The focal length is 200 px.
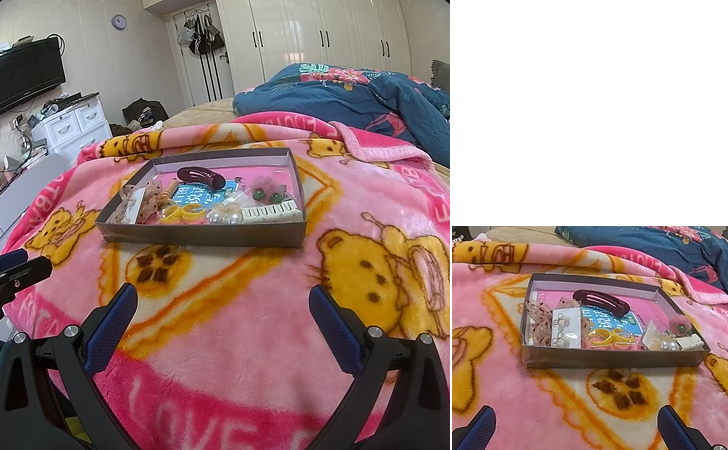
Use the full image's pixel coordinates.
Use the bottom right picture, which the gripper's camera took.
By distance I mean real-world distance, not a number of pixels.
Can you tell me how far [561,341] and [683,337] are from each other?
0.20 m

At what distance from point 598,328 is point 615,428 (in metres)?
0.18

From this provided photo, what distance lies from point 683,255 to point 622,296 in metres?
0.38

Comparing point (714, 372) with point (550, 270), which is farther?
point (550, 270)

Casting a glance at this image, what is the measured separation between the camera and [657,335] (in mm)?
332

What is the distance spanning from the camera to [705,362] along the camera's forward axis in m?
0.33

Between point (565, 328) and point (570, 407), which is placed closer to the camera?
point (570, 407)

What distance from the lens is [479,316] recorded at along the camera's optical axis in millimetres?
302

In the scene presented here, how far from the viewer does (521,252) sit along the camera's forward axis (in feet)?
1.44

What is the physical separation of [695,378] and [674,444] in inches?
9.55

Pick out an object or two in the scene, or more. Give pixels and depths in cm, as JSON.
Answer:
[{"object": "spotted bow", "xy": [540, 321], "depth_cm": 28.1}, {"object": "white comb", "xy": [690, 343], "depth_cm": 30.1}, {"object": "blue printed card", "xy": [613, 322], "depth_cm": 35.6}, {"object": "white earring card", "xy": [565, 325], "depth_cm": 26.9}, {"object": "shallow grey tray", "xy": [618, 361], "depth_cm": 26.2}, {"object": "dark maroon hair clip", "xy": [602, 301], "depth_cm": 37.5}]

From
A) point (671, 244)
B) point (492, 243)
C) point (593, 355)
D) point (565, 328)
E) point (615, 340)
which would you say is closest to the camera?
point (593, 355)

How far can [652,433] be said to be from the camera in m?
0.20

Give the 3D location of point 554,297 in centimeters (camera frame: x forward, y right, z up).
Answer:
(39.0, -7.0, 8.2)

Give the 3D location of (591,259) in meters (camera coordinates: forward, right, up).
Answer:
(0.508, 0.007, 0.212)

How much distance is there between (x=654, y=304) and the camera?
1.524 ft

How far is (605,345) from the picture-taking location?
0.29m

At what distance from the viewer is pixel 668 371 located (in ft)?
0.96
